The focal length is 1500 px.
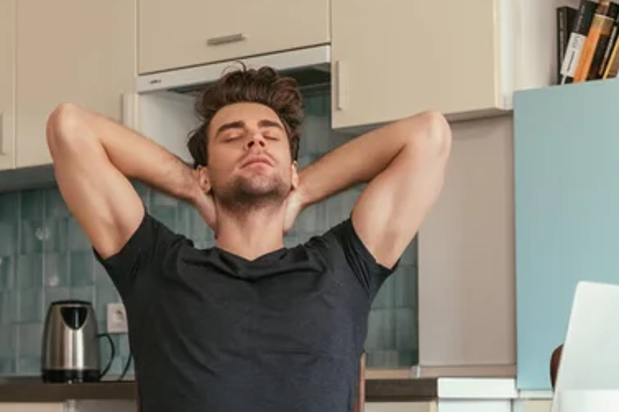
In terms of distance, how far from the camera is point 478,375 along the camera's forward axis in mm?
3396

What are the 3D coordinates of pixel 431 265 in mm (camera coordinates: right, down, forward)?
(287, 140, 3570)

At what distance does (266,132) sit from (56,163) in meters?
0.38

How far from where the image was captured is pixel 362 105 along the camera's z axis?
3569 millimetres

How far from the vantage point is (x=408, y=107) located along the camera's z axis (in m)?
3.49

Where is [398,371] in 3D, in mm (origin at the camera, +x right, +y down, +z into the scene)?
(218, 408, 3701)

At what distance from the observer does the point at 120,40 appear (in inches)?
160

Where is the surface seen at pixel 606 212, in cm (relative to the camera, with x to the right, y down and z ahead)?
(64, 1, 326)

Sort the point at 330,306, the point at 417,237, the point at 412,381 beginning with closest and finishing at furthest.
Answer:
the point at 330,306 < the point at 412,381 < the point at 417,237

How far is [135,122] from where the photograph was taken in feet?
13.1

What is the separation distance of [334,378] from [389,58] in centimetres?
127

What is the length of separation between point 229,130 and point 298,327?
0.40m

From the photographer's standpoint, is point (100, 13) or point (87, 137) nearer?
point (87, 137)

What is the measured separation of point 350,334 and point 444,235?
3.62ft

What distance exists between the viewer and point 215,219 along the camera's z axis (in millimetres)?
2644

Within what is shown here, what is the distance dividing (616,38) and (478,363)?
793mm

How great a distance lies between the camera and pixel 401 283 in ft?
12.5

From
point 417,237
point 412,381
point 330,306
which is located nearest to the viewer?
point 330,306

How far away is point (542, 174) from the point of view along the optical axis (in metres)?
3.36

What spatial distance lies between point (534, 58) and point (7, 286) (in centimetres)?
197

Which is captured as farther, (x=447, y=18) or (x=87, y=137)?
(x=447, y=18)

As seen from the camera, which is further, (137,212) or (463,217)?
(463,217)

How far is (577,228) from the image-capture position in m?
3.30
